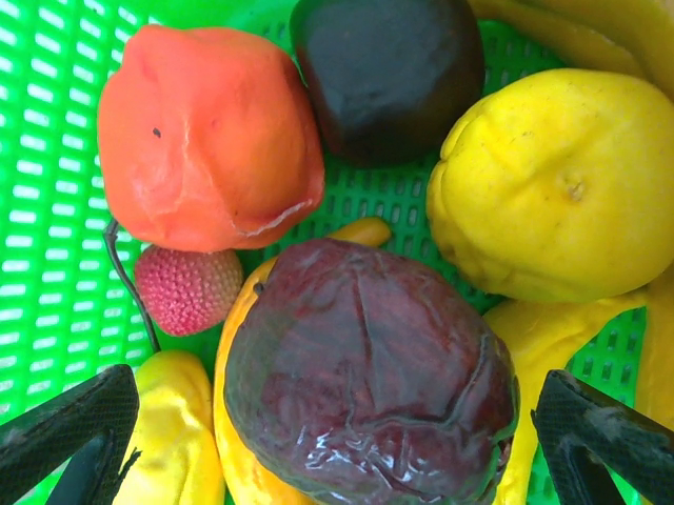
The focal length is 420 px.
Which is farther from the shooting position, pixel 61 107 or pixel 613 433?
pixel 61 107

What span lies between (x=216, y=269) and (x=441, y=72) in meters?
0.10

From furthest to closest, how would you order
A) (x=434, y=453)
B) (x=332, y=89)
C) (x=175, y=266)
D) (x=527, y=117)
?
(x=175, y=266), (x=332, y=89), (x=527, y=117), (x=434, y=453)

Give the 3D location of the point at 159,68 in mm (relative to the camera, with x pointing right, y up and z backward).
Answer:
(-47, 48, -109)

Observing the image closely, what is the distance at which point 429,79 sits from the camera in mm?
118

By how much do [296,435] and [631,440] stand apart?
54mm

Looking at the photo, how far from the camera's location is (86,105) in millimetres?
132

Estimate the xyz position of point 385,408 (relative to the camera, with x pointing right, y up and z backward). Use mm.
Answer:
(8, -26, -68)

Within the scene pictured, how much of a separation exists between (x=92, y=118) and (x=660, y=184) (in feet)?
0.52

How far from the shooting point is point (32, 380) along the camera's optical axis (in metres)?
0.13

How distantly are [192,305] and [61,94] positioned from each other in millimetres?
79

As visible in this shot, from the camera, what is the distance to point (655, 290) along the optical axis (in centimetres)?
12.2

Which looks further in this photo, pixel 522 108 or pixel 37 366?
pixel 37 366

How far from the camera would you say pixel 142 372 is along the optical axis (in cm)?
15.5

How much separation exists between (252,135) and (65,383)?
4.20 inches

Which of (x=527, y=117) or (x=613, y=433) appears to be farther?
(x=527, y=117)

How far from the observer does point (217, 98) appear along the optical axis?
111mm

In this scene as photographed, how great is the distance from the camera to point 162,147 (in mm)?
111

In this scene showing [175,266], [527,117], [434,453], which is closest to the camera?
[434,453]

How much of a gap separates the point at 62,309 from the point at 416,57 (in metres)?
0.14

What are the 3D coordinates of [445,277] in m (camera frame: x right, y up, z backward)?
(0.043, -0.011, -0.161)

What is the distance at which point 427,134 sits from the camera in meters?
0.13

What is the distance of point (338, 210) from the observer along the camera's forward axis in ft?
0.55
